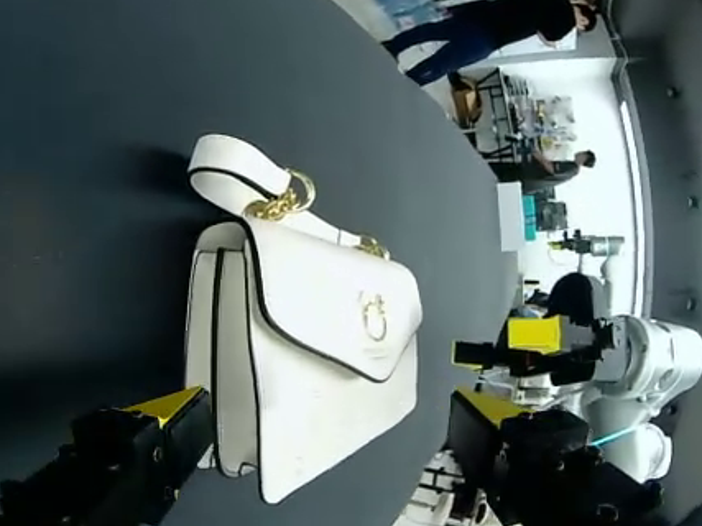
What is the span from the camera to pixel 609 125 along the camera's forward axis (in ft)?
13.364

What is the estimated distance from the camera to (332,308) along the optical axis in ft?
0.620

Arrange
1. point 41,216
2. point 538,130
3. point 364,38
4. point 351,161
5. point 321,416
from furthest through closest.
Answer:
point 538,130 → point 364,38 → point 351,161 → point 321,416 → point 41,216

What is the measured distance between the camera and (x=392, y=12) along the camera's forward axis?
2.767 m

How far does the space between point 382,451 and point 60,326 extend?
1.230ft

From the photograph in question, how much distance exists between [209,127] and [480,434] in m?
0.203

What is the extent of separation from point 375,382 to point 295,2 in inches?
12.96

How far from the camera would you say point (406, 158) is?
45.8cm

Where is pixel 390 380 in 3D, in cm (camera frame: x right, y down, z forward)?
(3.1, 9.1, 25.8)

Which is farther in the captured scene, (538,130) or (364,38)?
(538,130)

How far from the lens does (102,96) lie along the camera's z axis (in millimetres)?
124

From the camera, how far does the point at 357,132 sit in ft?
1.118

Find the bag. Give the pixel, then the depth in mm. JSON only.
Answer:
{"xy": [304, 359], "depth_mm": 170}

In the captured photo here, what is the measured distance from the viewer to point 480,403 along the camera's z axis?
0.299ft

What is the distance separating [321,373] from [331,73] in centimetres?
27.2

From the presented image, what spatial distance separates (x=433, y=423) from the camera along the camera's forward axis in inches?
21.76

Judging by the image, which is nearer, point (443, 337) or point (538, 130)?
point (443, 337)

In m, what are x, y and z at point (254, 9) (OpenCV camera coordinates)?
(-0.072, -0.200, 0.211)
